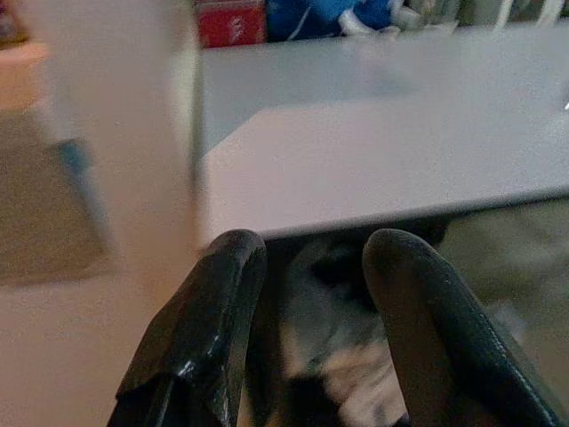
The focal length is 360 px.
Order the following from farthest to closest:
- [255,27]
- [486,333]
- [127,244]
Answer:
[255,27] → [127,244] → [486,333]

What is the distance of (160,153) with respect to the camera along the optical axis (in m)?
0.34

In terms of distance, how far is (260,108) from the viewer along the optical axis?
471 millimetres

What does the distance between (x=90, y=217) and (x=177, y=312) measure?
343 mm

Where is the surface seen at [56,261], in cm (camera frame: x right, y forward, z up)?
(-24.8, 38.6, -5.5)

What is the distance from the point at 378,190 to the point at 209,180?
0.15 metres

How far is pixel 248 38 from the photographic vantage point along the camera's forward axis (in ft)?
2.73

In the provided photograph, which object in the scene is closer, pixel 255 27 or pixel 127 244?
pixel 127 244

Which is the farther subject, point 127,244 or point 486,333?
point 127,244

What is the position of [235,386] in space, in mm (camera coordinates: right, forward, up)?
(-10, 69, -34)

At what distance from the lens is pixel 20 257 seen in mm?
373

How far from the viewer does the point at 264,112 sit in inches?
18.19

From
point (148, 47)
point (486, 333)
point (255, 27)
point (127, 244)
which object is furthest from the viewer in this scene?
point (255, 27)

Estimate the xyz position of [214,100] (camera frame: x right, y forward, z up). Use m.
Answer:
(-0.100, 0.499, 0.154)

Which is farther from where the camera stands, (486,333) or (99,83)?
(99,83)

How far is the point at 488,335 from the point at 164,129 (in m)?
0.32

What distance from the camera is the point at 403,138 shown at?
1.317 ft

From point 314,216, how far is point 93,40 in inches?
8.52

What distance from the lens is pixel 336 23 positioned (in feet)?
2.96

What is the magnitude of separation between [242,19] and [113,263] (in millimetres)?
649

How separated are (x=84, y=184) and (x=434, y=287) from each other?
1.137 feet

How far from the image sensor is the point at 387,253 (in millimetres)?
92

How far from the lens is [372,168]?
1.130ft
